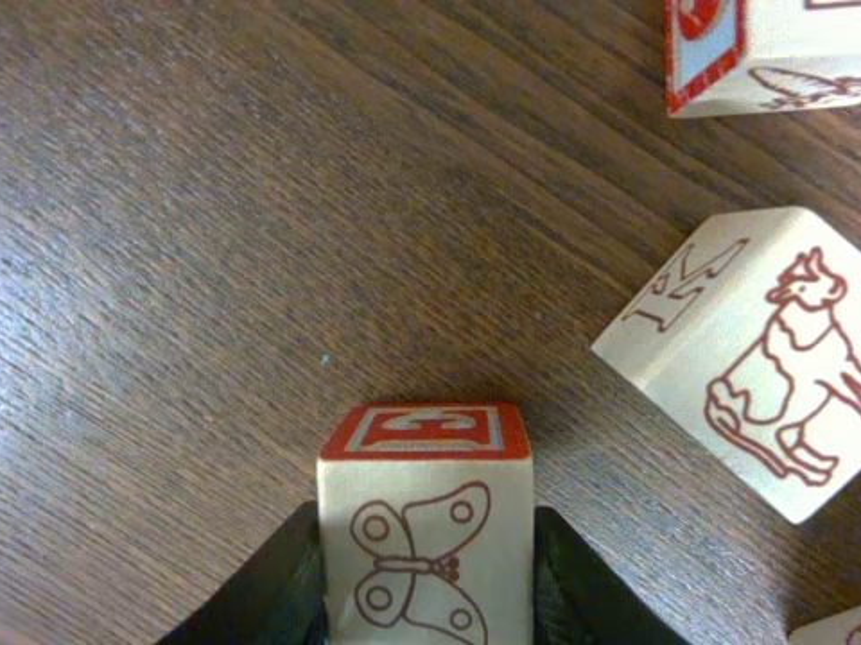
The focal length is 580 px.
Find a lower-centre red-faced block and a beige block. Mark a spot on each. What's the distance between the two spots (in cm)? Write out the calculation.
Lower-centre red-faced block: at (424, 463), depth ≈ 8.1 cm
Beige block: at (772, 339), depth ≈ 7.4 cm
Offset across the image ≈ 4.8 cm
Depth offset = 8.1 - 7.4 = 0.7 cm
Straight-line distance = √(offset across the image² + depth offset²) = √(4.8² + 0.7²) = 4.9 cm
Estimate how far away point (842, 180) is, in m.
0.099
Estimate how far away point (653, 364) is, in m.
0.077
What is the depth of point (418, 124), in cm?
10.3
